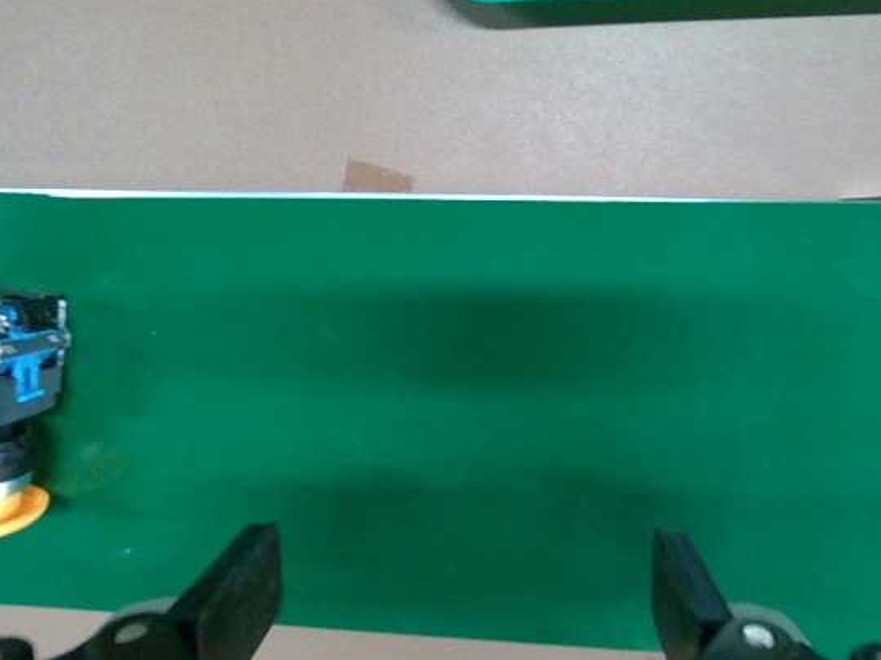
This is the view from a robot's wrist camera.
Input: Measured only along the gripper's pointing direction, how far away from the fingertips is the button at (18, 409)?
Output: 1.6 inches.
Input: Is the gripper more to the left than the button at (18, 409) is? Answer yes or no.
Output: No.
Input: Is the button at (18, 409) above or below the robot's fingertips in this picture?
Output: Above.
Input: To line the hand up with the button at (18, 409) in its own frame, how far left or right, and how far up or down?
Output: Left by 5.8 inches; up by 1.0 inches.
